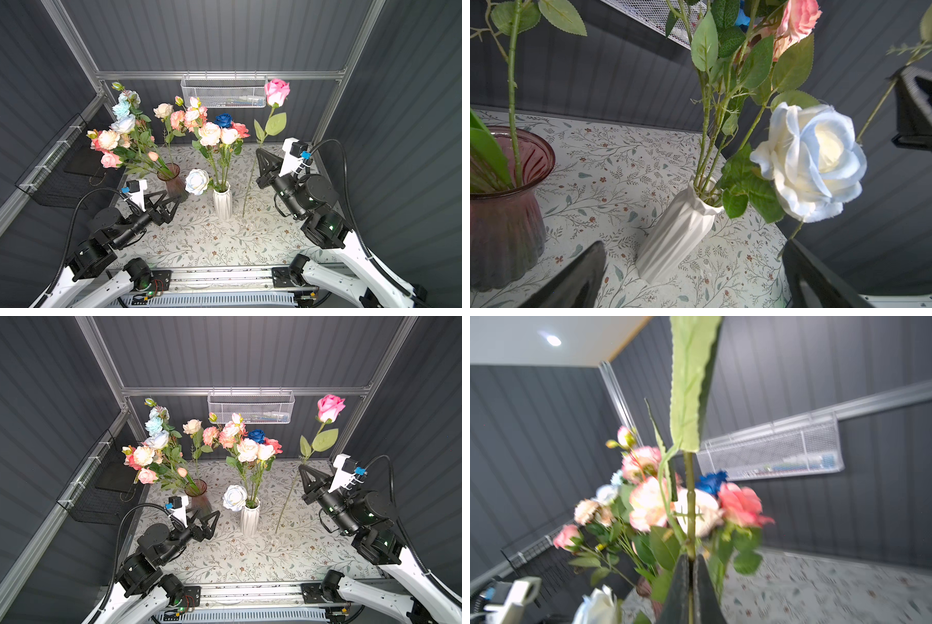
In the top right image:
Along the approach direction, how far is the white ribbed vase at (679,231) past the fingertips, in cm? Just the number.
14.1
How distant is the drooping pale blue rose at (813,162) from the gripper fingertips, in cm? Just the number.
8.7
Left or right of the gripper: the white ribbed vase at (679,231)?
left
